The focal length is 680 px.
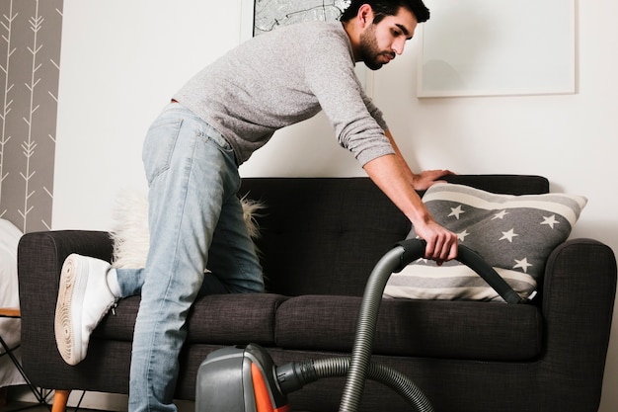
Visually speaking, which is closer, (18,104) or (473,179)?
(473,179)

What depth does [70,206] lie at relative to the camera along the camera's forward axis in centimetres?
302

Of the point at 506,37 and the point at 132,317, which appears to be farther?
the point at 506,37

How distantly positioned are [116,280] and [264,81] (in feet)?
2.30

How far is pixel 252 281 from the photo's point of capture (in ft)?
6.93

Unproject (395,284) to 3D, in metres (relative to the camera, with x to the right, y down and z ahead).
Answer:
(0.25, 0.22, 1.94)

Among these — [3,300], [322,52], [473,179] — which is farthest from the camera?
[3,300]

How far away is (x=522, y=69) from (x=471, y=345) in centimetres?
127

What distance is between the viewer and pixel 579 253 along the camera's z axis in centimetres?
158

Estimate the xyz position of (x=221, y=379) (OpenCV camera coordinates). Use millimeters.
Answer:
(-151, 301, 1179)

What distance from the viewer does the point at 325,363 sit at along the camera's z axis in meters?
1.22

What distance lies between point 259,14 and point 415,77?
0.71m

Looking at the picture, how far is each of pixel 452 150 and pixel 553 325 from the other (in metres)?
1.07

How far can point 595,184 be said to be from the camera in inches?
93.7

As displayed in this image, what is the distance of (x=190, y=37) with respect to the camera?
2.92 m

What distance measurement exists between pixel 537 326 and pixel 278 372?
0.70m

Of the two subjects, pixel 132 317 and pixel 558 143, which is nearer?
pixel 132 317

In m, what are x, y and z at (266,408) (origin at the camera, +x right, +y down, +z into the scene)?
(-0.07, 0.34, 1.15)

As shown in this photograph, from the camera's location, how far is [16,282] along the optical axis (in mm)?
2789

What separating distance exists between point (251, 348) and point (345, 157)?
155cm

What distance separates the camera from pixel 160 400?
1.71 meters

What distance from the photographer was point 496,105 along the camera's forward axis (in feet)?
8.25

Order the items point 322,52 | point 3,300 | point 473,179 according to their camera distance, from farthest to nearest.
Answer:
point 3,300
point 473,179
point 322,52
